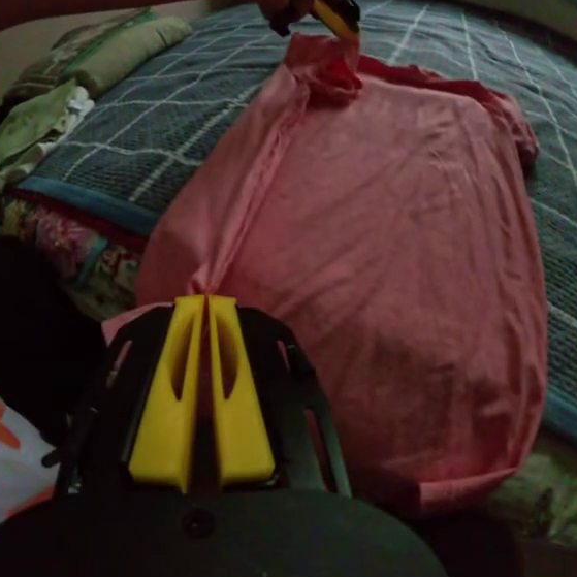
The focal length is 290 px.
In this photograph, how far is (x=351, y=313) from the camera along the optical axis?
0.224 m

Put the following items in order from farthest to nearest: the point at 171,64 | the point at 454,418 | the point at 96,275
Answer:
the point at 171,64 > the point at 96,275 > the point at 454,418

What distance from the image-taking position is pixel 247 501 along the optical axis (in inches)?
1.83

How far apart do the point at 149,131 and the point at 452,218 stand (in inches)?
17.61

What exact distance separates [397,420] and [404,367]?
3.8 cm

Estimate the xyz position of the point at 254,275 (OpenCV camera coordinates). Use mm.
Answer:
(-28, -11, 242)

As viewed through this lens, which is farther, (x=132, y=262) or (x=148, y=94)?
(x=148, y=94)

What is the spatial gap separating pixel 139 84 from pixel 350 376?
0.799 m

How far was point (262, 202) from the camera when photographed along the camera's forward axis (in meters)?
0.281

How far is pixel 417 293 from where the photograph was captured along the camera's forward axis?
229 millimetres

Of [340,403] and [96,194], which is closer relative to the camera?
[340,403]

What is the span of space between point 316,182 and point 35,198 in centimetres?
44.6

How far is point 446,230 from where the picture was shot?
26.0 centimetres

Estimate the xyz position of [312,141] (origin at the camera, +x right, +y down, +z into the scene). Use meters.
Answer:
(0.036, -0.180, 0.338)

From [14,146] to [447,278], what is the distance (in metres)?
0.795

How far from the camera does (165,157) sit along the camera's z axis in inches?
13.68

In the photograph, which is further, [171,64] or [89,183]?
[171,64]

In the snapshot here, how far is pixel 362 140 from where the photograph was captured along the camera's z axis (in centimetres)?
33.9

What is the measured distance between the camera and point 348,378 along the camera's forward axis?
0.681 feet

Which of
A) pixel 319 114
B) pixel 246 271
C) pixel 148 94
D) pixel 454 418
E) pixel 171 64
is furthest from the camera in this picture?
pixel 171 64

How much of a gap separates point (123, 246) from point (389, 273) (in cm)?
26.9

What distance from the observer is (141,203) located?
301 mm

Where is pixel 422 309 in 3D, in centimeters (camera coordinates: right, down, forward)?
(10.8, 1.5, 22.3)
